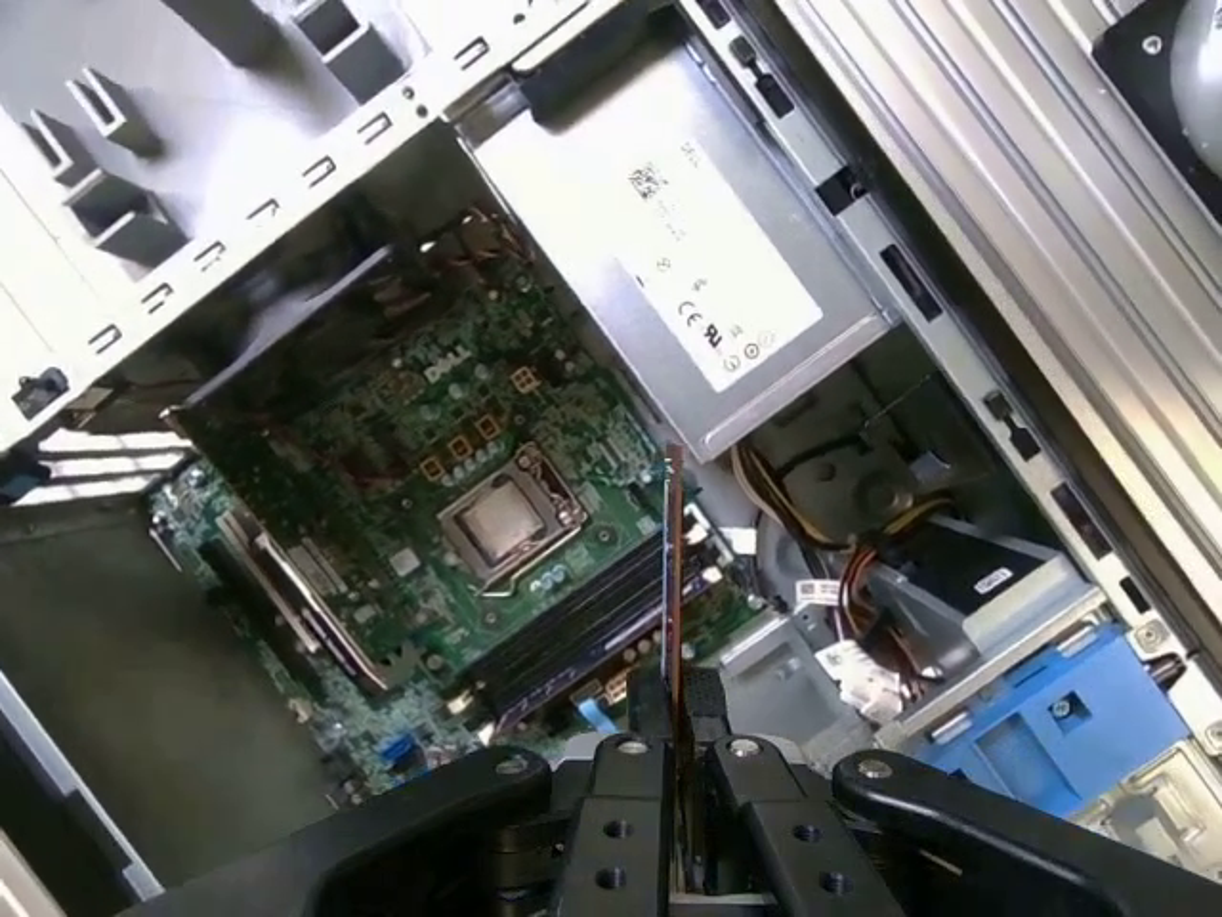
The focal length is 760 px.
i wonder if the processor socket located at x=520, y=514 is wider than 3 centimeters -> yep
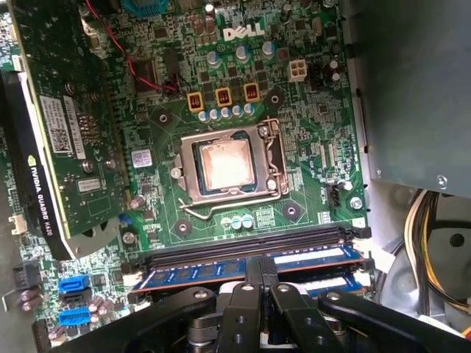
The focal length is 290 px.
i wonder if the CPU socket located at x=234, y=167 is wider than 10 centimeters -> nope
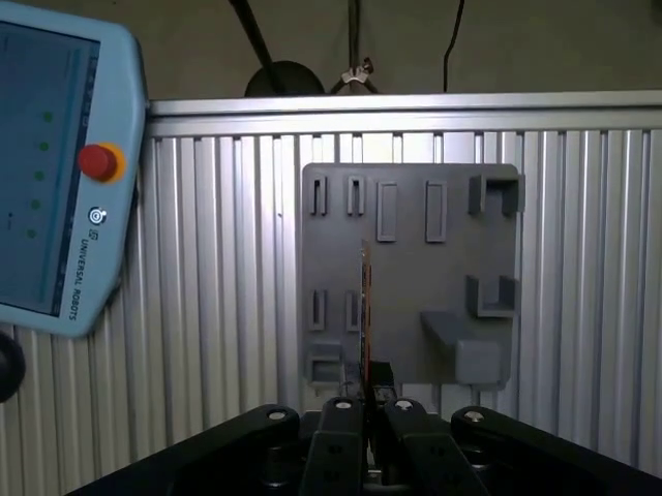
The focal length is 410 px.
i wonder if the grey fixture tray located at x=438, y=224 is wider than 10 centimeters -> yep
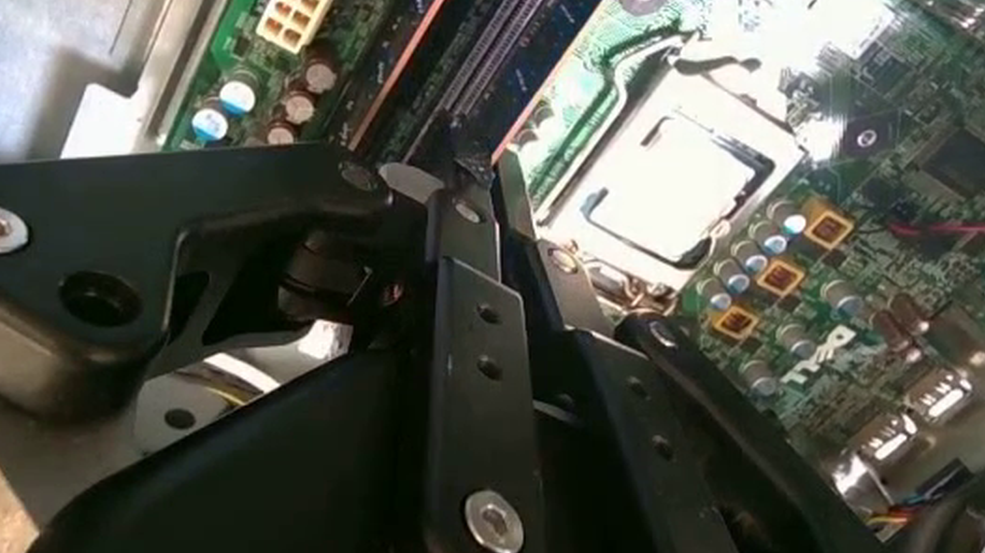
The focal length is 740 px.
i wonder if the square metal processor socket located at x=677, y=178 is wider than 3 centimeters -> yep
